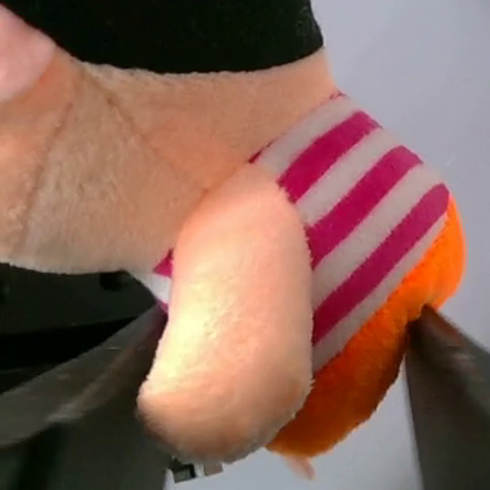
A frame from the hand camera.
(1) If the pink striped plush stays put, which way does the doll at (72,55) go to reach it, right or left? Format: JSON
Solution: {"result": "right"}
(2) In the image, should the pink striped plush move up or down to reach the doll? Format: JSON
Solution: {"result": "up"}
